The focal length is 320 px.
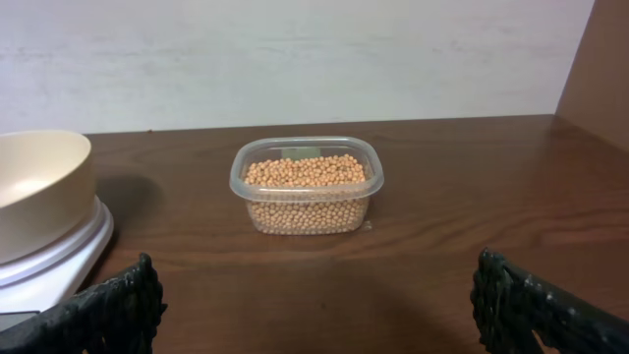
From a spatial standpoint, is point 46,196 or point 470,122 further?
point 470,122

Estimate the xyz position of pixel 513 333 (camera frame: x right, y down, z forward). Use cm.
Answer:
(4.7, 3.7, 7.3)

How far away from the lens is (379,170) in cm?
32.4

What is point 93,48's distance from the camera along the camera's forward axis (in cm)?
51.3

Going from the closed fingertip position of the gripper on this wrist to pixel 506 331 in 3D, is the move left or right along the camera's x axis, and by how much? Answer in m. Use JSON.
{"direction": "right", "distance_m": 0.047}

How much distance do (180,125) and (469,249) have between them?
1.688 feet

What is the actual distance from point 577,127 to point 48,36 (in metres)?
0.918

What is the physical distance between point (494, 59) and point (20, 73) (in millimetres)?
820

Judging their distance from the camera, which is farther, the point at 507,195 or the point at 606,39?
the point at 606,39

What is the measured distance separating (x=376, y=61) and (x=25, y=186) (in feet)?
1.736

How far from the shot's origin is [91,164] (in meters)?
0.312

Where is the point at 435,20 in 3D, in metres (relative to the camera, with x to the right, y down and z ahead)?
(0.212, -0.264, 0.539)

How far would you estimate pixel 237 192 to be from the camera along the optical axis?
0.306m

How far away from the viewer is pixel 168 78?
548 mm

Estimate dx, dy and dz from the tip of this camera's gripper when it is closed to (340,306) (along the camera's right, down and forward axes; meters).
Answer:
(0.025, 0.077, 0.177)

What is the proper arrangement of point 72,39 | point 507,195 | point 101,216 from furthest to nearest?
point 72,39 > point 507,195 > point 101,216

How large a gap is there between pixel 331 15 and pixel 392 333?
0.475 m

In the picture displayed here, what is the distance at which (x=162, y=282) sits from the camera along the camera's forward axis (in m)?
0.298

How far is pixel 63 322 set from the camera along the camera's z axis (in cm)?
6.5

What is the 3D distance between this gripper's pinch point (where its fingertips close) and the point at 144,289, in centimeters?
4.7

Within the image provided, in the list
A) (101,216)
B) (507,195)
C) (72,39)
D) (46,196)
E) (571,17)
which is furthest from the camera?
(571,17)

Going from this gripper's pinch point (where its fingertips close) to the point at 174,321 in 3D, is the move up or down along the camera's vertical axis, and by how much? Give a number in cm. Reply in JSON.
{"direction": "down", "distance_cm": 8.6}

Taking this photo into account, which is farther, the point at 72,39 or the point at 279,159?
the point at 72,39

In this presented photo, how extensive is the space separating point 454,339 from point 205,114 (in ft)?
1.694

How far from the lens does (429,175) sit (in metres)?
0.451

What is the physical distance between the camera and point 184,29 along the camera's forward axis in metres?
0.512

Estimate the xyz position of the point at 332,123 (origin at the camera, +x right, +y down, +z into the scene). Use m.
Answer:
(0.041, -0.100, 0.615)
